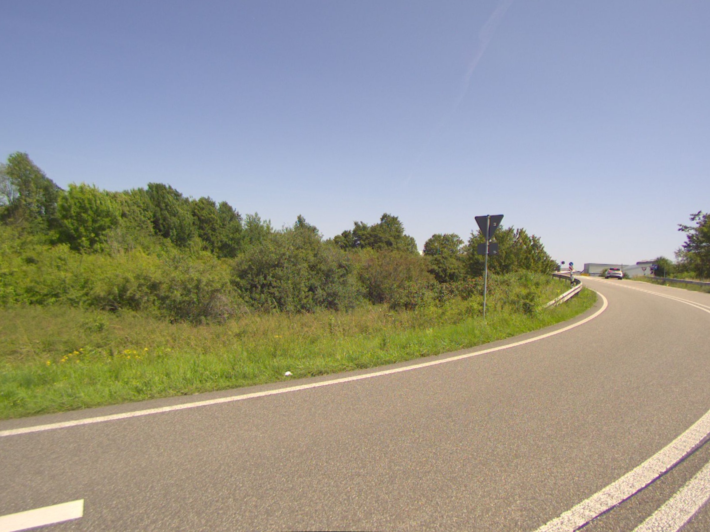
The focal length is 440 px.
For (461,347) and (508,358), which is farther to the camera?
(461,347)

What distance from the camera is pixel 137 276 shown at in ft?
54.1

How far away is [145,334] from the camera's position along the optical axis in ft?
28.9

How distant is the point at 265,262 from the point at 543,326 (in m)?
13.7

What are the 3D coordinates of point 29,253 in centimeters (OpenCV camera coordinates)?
(-2011, -72, 2598)

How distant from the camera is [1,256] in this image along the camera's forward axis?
19959mm

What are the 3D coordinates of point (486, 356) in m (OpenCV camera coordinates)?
(2.33, 1.55, 7.94)

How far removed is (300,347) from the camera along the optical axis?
8.91m

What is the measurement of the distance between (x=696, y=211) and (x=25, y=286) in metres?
59.6

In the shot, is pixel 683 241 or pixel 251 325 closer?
pixel 251 325

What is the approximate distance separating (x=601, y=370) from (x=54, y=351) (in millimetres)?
9280

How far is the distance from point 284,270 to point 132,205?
6502cm

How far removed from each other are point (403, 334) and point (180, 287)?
10.2m

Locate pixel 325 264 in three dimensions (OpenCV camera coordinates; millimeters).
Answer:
(-1520, -56, 22138)

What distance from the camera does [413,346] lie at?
838 centimetres

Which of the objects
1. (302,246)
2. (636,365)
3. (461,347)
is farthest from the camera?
(302,246)

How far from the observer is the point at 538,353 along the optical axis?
27.7 feet

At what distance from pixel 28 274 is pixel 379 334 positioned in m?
18.3

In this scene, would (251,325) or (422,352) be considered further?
(251,325)

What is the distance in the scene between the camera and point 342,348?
8.98m

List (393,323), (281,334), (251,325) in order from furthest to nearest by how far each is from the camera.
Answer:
(393,323) > (251,325) > (281,334)

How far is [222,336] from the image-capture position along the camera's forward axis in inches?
354

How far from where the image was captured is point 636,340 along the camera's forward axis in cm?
1002
